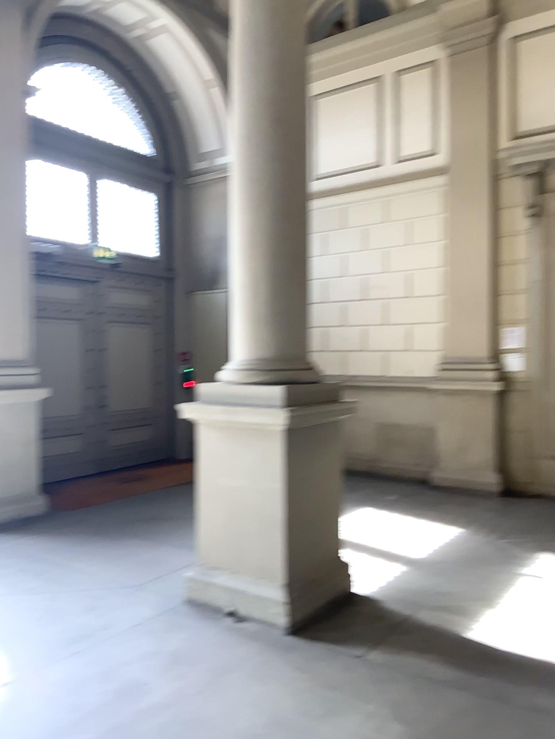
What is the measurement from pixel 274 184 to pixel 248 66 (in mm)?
804

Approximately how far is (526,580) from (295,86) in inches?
146

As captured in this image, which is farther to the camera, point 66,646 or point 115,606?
point 115,606

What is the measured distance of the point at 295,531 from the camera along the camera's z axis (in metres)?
3.83

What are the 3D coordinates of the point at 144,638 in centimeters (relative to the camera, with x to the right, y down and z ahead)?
(-75, 158, 353)

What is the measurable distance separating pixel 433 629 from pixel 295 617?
2.69 feet

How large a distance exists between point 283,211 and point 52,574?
10.1 feet

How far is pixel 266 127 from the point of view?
3928 mm

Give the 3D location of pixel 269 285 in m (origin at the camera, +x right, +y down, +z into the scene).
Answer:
(-0.05, -0.48, 3.92)

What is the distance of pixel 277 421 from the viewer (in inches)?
147

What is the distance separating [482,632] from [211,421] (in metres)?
2.06

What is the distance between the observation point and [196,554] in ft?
13.6

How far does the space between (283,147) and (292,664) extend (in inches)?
119

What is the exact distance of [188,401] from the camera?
4.09m

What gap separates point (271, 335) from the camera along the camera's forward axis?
3.94 metres

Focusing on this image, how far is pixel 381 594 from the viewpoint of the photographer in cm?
412

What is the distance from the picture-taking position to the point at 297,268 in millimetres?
3953

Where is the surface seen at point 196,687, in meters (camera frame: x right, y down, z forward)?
(-0.39, 1.59, 3.00)

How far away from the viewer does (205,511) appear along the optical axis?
13.4ft
